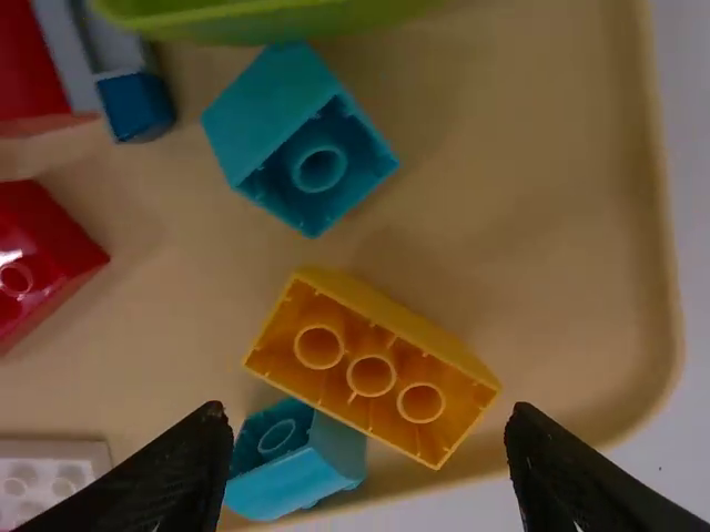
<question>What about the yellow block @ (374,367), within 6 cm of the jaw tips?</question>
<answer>Yes.</answer>
